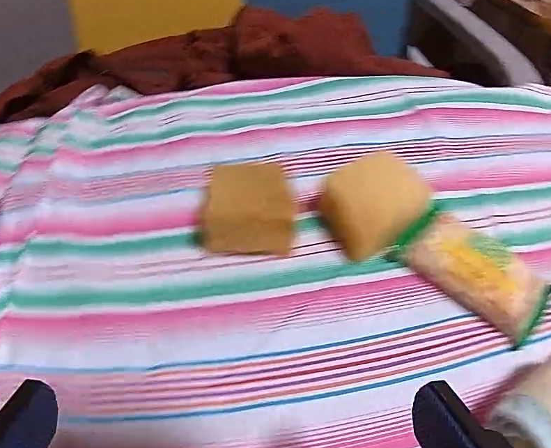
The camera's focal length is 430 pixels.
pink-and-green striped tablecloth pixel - column 306, row 375
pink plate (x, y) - Not found.
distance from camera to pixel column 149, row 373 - 227 mm.
